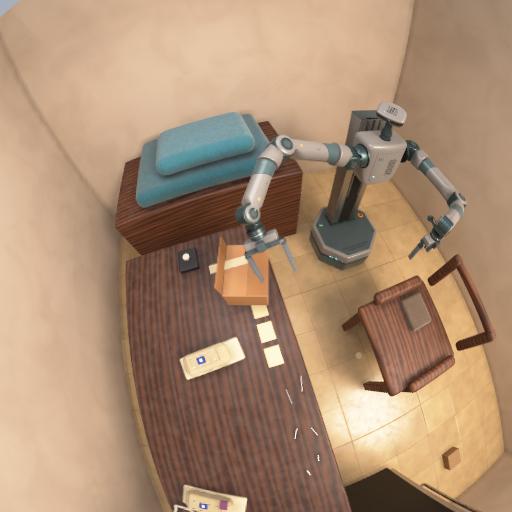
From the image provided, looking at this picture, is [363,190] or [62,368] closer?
[62,368]

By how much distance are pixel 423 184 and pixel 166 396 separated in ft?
9.18

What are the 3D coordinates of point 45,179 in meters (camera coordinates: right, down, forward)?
(-1.576, -0.573, 1.173)

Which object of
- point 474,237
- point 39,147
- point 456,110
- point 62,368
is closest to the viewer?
point 62,368

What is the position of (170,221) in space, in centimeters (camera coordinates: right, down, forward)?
(-60.4, -24.4, 155.9)

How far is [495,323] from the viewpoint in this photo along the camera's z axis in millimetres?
1255

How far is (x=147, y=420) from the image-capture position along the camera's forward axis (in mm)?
850

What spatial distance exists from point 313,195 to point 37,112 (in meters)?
2.78

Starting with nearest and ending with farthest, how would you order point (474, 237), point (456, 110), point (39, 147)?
point (39, 147)
point (456, 110)
point (474, 237)

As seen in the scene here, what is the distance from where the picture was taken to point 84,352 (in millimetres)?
1248

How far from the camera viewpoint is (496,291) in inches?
48.92

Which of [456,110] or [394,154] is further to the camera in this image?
[456,110]

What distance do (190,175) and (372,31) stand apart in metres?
2.02

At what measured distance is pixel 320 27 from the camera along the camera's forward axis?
3.726ft

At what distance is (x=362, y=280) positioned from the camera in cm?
190.4

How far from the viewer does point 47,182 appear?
3.927 ft

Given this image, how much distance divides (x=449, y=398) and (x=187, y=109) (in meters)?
3.34

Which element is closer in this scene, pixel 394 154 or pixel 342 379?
pixel 394 154

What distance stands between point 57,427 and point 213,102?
2.50 metres

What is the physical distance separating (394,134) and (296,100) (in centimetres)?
107.1

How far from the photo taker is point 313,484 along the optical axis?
660 mm

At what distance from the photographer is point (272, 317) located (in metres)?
1.07

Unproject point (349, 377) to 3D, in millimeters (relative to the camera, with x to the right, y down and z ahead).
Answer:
(721, 937, 1532)
